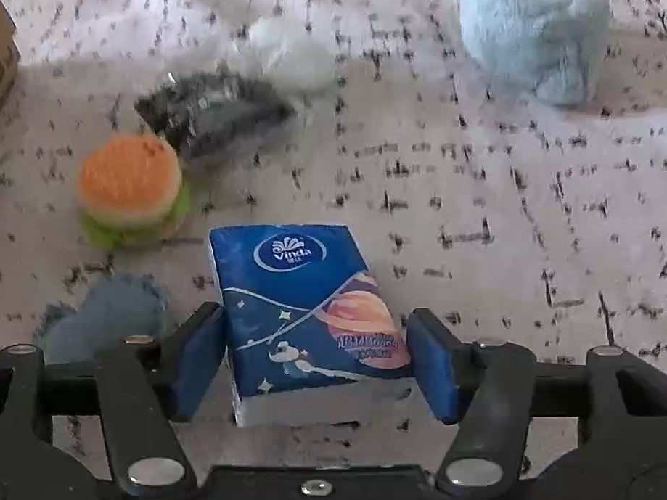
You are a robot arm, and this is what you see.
With two side-by-side cameras at this spot, which would have the bigger pixel offset between views: the blue tissue pack or the light blue fluffy ball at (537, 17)?
1. the blue tissue pack
2. the light blue fluffy ball

1

When painting this scene from back to front, would the light blue fluffy ball be painted before the blue tissue pack?
1. no
2. yes

2

To nest the light blue fluffy ball onto the blue tissue pack, which horizontal direction must the light blue fluffy ball move as the camera sees it: right or left?
1. left
2. right

1

Going sideways from the left border of the picture to the light blue fluffy ball, would the path cross the blue tissue pack's horizontal position?
1. yes
2. no

1

